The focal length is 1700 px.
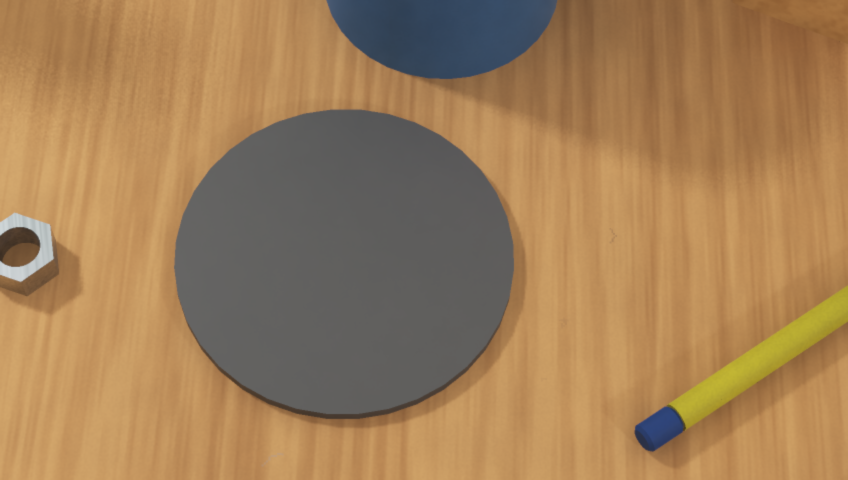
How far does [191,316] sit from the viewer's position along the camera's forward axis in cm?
48.3

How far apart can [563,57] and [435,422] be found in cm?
12.7

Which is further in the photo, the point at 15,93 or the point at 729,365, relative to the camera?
the point at 15,93

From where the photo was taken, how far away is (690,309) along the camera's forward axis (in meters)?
0.492

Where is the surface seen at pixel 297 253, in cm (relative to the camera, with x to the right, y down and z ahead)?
(-3.7, 0.4, 49.2)

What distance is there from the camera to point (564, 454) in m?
0.471

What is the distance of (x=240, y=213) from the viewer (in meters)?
0.498

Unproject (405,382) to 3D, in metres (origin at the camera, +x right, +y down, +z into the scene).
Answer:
(-0.005, 0.040, 0.475)

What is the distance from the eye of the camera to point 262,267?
49.0cm

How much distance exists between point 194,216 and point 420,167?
0.223 ft

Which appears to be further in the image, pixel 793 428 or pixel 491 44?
pixel 491 44

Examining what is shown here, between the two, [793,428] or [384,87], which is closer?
[793,428]

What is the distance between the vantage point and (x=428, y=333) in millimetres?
482

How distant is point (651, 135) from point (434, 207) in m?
0.072

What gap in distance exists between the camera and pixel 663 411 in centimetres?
47.0

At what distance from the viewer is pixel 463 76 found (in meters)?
0.525

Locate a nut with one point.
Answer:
[39,266]

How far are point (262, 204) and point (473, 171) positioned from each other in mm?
63
